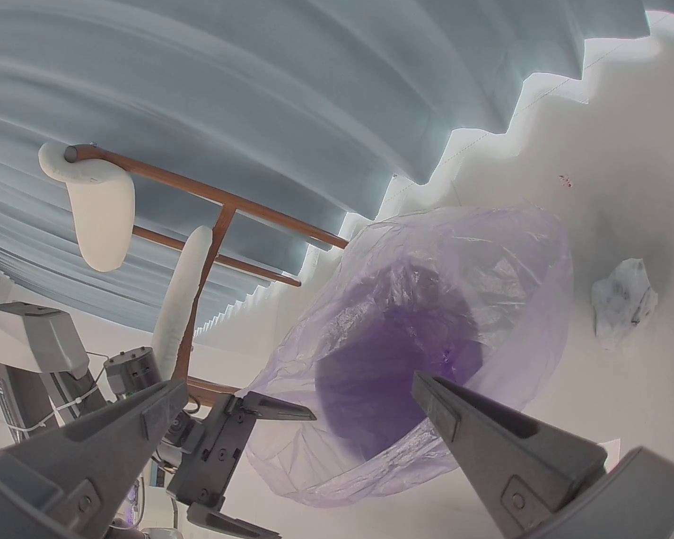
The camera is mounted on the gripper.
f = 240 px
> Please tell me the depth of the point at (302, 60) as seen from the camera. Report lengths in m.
About 0.337 m
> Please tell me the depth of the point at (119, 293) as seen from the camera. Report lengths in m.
About 1.404 m
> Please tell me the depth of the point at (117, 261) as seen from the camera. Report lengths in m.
About 0.560 m
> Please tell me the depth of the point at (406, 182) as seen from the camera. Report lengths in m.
About 0.648 m
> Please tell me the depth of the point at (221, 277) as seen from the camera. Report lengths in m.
About 1.066 m
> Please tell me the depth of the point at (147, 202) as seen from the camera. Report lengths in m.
About 0.581 m
